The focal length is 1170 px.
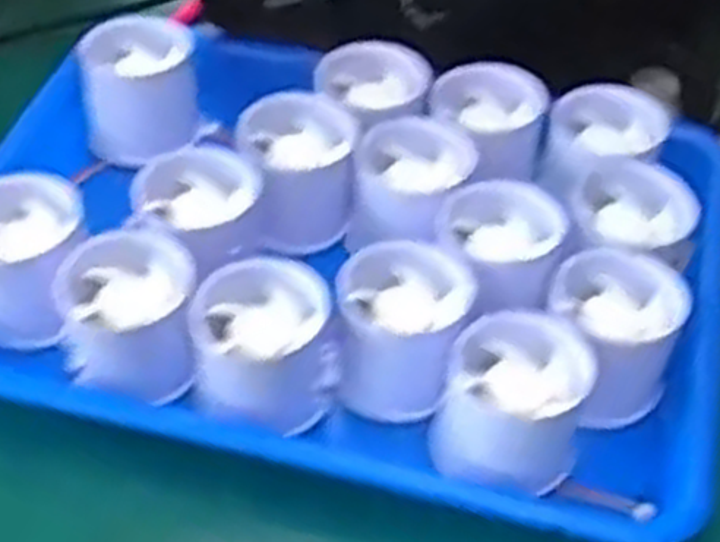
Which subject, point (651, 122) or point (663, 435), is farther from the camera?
point (651, 122)

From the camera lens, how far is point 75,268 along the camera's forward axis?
0.464 metres

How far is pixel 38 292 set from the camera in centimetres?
46.0

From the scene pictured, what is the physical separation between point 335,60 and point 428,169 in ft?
0.262

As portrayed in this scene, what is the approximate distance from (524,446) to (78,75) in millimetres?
296

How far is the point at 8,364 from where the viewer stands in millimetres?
480

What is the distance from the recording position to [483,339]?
1.477 feet

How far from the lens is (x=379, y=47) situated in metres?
0.572

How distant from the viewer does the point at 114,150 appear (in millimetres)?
581

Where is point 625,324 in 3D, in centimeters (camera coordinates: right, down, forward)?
(10.8, 2.2, 47.4)

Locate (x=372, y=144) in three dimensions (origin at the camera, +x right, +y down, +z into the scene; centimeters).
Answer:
(0.6, -5.7, 52.7)

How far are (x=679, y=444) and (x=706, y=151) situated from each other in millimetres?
165

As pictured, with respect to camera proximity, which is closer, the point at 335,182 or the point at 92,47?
the point at 335,182

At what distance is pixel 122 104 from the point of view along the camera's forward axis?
568 mm

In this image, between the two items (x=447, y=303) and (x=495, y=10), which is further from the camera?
(x=495, y=10)

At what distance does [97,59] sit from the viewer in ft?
1.873

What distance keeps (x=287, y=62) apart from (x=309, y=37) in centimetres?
1.8

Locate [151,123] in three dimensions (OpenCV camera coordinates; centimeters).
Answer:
(-10.2, -7.2, 57.6)

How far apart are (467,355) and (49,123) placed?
0.257m

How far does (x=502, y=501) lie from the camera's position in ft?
1.413

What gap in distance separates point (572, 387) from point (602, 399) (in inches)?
0.98

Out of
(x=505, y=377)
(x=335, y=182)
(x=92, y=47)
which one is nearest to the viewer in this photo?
(x=505, y=377)

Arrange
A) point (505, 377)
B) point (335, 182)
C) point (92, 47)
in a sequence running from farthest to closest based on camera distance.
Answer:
point (92, 47), point (335, 182), point (505, 377)
